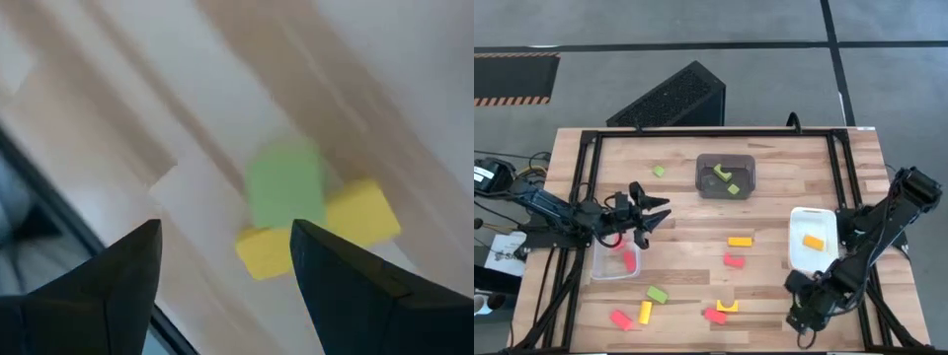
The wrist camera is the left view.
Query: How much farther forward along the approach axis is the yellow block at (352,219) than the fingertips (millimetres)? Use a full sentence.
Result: Along the gripper's pointing direction, the yellow block at (352,219) lies ahead of the fingertips by 28 mm.
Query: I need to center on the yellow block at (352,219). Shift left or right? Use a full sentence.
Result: From the hand's current position, the yellow block at (352,219) is to the right.
